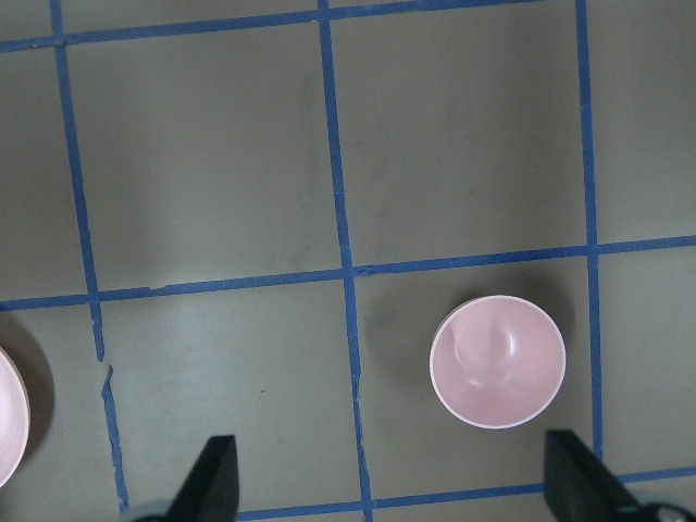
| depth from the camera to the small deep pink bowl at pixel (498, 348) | 0.490 meters. |
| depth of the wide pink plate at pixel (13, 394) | 0.478 meters. |
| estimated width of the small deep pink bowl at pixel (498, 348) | 0.117 meters. |
